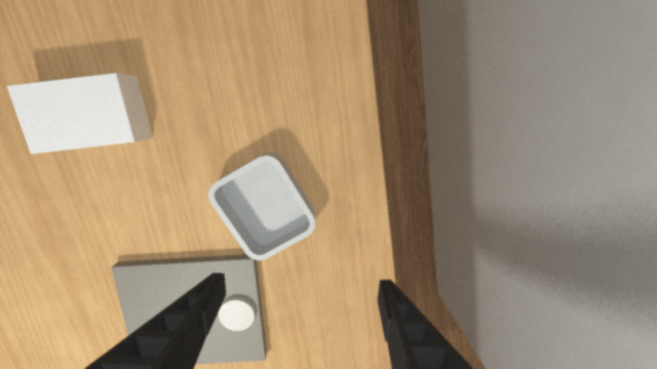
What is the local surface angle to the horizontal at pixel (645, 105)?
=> 90 deg
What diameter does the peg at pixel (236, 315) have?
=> 5.5 centimeters
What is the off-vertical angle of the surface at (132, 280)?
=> 90 deg
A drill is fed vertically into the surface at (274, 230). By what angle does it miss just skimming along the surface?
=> 90 deg
